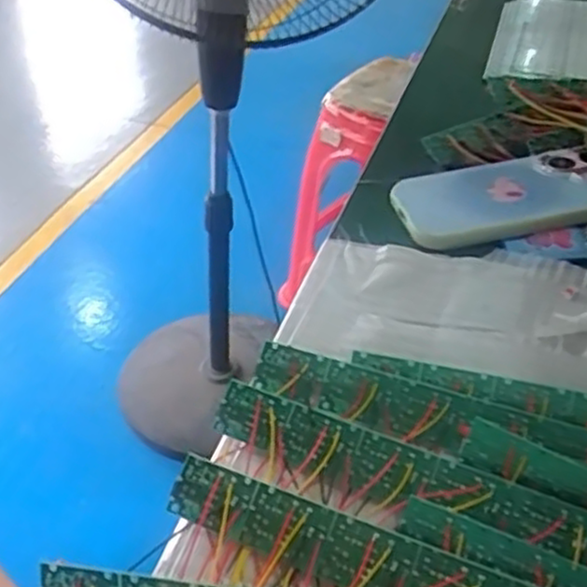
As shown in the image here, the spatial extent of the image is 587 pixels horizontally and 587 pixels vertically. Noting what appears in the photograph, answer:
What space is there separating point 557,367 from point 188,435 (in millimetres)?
932

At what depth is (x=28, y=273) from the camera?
169.9cm

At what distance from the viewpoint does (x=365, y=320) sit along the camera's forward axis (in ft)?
1.37

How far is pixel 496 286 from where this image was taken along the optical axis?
0.43m

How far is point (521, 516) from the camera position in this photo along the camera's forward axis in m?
0.29

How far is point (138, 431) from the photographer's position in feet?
4.22

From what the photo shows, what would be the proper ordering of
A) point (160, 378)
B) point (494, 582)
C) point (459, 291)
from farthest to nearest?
point (160, 378) → point (459, 291) → point (494, 582)

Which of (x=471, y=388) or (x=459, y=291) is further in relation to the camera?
(x=459, y=291)

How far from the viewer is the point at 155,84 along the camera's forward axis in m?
2.14

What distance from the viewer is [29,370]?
1.48m

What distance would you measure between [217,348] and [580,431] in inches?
39.10

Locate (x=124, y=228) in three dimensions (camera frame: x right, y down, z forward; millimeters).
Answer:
(-400, -155, 1763)

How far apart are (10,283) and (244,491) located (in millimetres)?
1535

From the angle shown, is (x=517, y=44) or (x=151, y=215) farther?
(x=151, y=215)

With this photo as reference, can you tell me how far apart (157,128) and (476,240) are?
1.69 metres

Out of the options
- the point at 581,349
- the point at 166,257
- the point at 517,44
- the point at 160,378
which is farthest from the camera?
the point at 166,257

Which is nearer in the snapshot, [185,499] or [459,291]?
[185,499]

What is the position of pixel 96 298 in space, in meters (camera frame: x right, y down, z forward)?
(-0.433, 0.010, 1.641)

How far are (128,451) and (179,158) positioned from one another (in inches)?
28.95

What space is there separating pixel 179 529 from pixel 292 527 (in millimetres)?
48

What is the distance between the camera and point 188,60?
75.37 inches

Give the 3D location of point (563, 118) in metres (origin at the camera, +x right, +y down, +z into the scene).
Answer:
(0.205, -0.132, 0.559)

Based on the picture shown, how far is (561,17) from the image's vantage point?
2.708 ft
